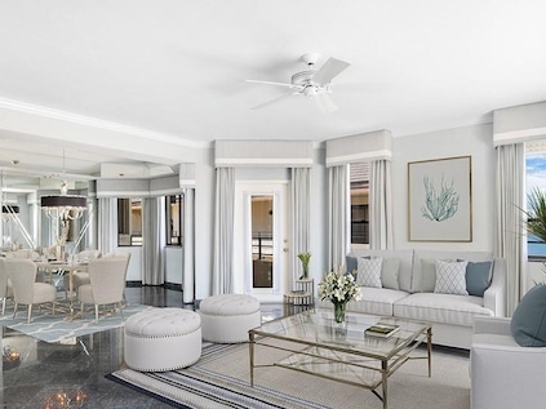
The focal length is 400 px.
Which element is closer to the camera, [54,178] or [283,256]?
[283,256]

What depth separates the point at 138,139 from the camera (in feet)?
18.4

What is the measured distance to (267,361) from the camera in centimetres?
357

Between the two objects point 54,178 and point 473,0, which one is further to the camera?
point 54,178

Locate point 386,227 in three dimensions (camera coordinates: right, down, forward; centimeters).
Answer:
(162, 35, 591)

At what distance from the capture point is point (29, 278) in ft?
15.9

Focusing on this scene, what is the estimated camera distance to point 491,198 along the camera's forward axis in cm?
529

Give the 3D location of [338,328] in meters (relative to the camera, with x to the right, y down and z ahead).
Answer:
(0.53, 1.03, 3.28)

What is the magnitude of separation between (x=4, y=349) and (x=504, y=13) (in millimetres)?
5210

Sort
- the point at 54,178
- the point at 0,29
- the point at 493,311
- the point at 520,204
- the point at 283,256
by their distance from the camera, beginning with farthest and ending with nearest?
the point at 54,178 → the point at 283,256 → the point at 520,204 → the point at 493,311 → the point at 0,29

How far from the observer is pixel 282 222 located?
6.66 meters

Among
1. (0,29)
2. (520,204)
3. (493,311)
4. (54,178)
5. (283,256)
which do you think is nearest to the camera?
(0,29)

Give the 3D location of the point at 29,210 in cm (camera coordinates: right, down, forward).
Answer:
(-554, 15, 846)

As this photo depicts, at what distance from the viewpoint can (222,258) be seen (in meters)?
6.34

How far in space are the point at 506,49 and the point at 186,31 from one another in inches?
101

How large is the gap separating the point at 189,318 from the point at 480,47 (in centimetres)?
330

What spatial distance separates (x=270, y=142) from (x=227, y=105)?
1845 millimetres

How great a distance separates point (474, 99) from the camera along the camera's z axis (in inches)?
187

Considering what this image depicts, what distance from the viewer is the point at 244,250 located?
21.8 feet

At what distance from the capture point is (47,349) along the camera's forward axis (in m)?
3.81

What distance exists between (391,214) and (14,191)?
7.73m

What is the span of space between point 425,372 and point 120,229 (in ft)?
23.2

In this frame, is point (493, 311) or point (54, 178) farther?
point (54, 178)
